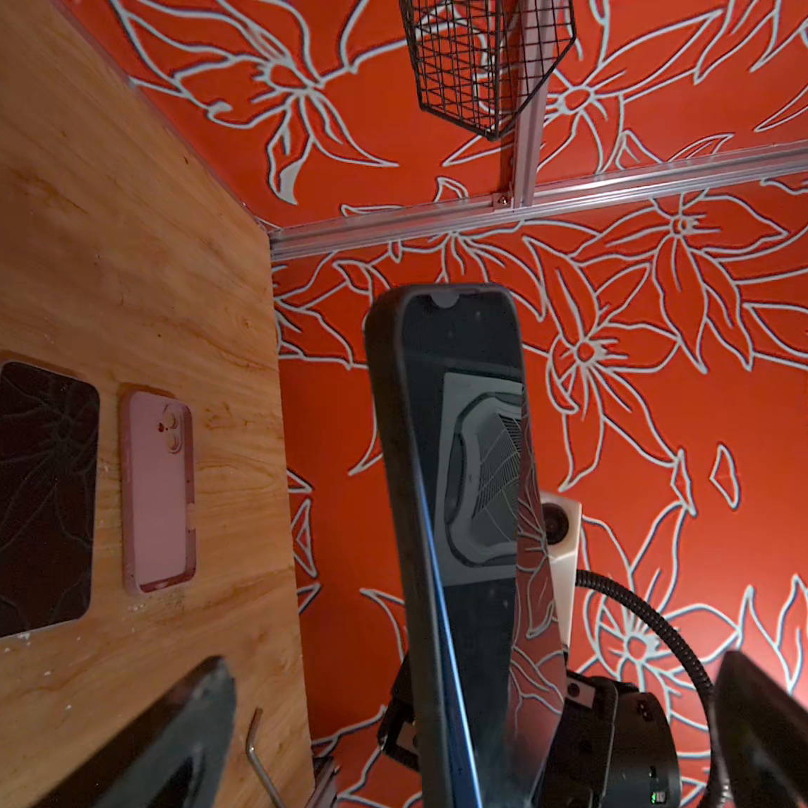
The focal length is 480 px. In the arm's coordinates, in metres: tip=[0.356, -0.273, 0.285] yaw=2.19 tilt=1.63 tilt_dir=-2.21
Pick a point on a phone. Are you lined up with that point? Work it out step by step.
Phone: at (29, 571)
Where the gripper would land if it went straight down: left of the image
Offset right in the image: about 0.017 m
Offset up in the image: about 0.177 m
Image right, in the arm's axes = (cos(yaw), sin(yaw)) = (cos(2.19), sin(2.19)) = (-0.580, 0.814)
Image up, in the arm's axes = (-sin(yaw), cos(yaw)) = (-0.814, -0.580)
Move = offset right * image right + offset up * image up = 0.017 * (-0.580, 0.814) + 0.177 * (-0.814, -0.580) = (-0.154, -0.089) m
Goal = tip + move = (0.356, -0.273) + (-0.154, -0.089) = (0.202, -0.362) m
Distance to move = sqrt((-0.154)^2 + (-0.089)^2) = 0.178 m
Lined up (within 0.02 m)? 0.178 >= 0.02, so no
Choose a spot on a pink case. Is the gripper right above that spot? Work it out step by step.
Pink case: at (157, 418)
Where the gripper would land if it went straight down: left of the image
Offset right in the image: about -0.044 m (measured in the arm's xy plane; from this camera angle, the point appears right of the landing spot)
Offset up in the image: about 0.315 m
Image right, in the arm's axes = (cos(yaw), sin(yaw)) = (cos(2.19), sin(2.19)) = (-0.580, 0.814)
Image up, in the arm's axes = (-sin(yaw), cos(yaw)) = (-0.814, -0.580)
Move = offset right * image right + offset up * image up = -0.044 * (-0.580, 0.814) + 0.315 * (-0.814, -0.580) = (-0.231, -0.219) m
Goal = tip + move = (0.356, -0.273) + (-0.231, -0.219) = (0.125, -0.492) m
Distance to move = sqrt((-0.231)^2 + (-0.219)^2) = 0.318 m
Lined up (within 0.02 m)? 0.318 >= 0.02, so no
